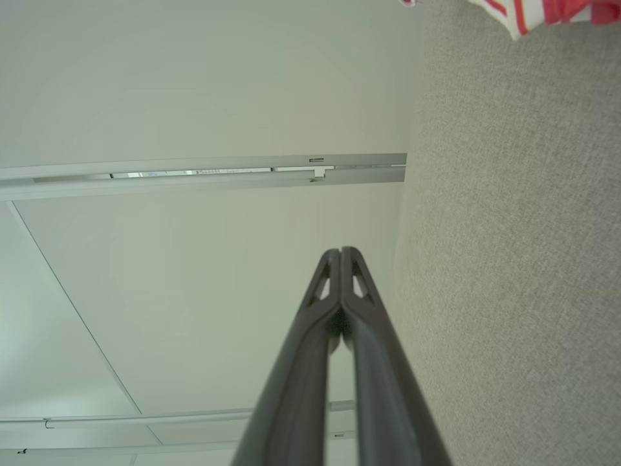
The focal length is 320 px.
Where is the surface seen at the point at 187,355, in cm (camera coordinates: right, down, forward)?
(-40.2, 40.8, 108.6)

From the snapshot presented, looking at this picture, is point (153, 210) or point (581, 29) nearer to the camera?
point (581, 29)

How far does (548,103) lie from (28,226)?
1092mm

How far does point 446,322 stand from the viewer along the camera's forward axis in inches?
11.60

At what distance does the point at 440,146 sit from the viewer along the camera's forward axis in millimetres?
296

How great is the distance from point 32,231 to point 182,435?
95.9 cm

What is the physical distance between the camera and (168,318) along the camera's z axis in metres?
0.998

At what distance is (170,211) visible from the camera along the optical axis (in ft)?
2.708

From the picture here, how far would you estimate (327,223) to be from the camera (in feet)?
2.809

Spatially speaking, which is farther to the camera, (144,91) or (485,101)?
(144,91)

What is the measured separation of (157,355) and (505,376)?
3.681ft

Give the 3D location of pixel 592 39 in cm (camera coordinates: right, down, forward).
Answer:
(12.7, -8.8, 13.1)

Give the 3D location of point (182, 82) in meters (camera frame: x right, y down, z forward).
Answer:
(-0.269, -0.320, 0.693)

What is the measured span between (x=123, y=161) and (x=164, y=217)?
0.518ft

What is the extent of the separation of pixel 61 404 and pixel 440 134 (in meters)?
1.543

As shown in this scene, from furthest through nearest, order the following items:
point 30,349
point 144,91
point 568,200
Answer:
1. point 30,349
2. point 144,91
3. point 568,200

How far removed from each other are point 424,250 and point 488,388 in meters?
0.151

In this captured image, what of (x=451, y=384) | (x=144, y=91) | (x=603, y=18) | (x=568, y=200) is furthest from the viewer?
(x=144, y=91)

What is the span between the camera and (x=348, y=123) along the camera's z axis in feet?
2.405

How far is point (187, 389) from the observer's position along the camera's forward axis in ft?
3.863

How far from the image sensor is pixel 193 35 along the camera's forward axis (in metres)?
0.647

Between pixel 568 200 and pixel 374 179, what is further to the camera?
pixel 374 179

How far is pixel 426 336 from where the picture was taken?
1.136 ft
